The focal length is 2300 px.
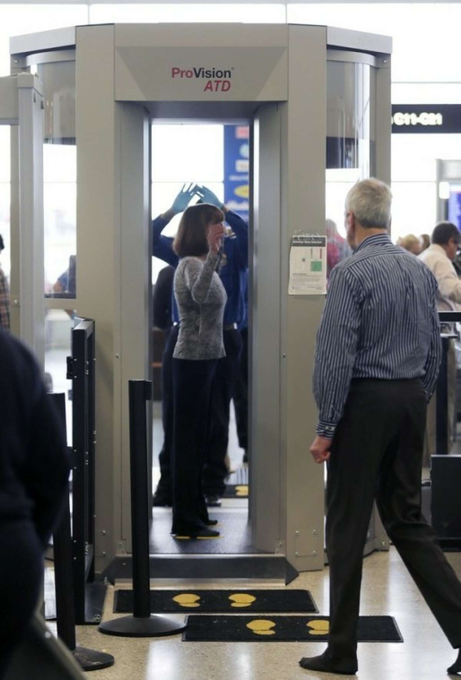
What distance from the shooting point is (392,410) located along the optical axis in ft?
24.2

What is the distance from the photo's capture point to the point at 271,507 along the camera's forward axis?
10.4 meters

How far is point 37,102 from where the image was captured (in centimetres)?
770

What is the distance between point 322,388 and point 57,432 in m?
3.30

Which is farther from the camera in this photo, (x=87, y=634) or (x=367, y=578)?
(x=367, y=578)

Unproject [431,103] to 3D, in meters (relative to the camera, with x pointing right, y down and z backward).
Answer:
(1.63, -1.92, -18.67)

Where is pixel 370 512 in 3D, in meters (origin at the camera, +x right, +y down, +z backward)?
(0.46, 0.57, -7.53)

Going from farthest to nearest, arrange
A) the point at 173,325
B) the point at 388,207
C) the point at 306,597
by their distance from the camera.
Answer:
the point at 173,325, the point at 306,597, the point at 388,207

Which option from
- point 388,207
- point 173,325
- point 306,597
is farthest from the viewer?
point 173,325

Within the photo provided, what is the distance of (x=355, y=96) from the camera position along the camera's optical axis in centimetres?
1062

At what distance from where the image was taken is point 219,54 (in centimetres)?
991

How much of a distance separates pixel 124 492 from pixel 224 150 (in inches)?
180

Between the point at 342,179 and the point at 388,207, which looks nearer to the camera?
the point at 388,207

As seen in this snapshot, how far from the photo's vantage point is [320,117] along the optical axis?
10039 mm

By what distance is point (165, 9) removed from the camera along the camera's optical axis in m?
20.4

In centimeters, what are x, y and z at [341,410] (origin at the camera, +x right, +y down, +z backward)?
(35, 22, -732)

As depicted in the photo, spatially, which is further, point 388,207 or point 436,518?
point 436,518

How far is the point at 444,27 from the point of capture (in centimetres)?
2117

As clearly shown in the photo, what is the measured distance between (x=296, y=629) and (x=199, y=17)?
12600 mm

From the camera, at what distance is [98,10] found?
20609mm

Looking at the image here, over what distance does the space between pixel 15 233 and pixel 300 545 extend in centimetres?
271

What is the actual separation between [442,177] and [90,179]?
1436 centimetres

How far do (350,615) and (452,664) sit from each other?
0.45m
